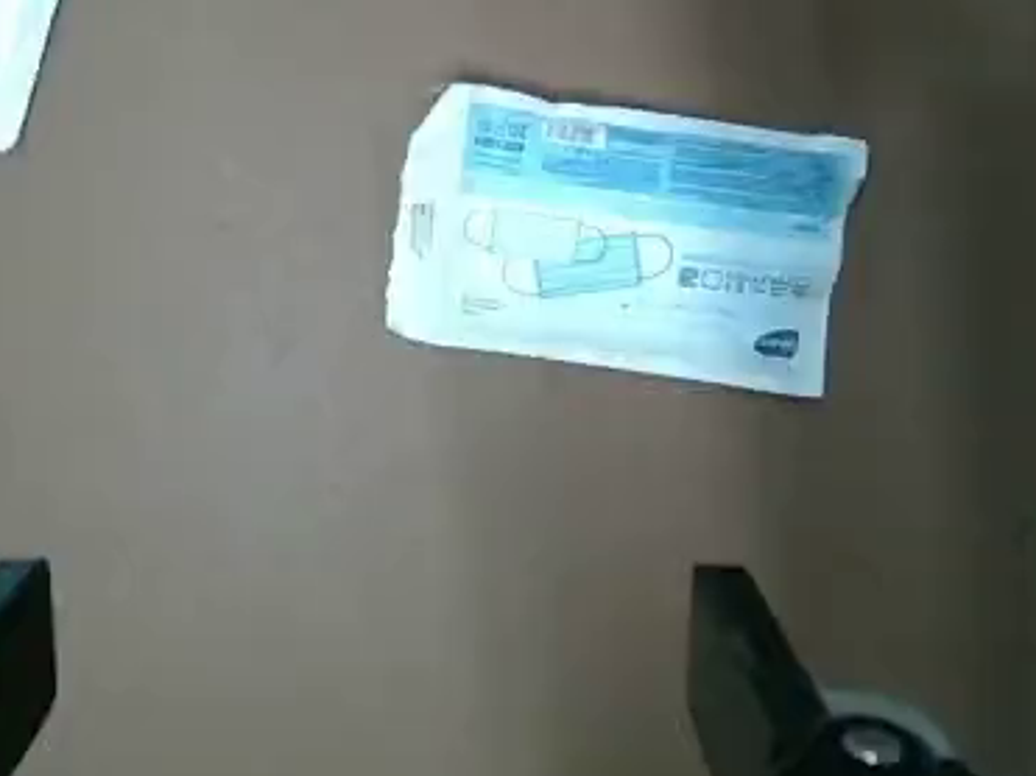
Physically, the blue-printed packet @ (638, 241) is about 23.8 centimetres in length.
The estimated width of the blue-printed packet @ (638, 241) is 13.9 centimetres.
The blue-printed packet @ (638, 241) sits 58.2 centimetres from the camera.
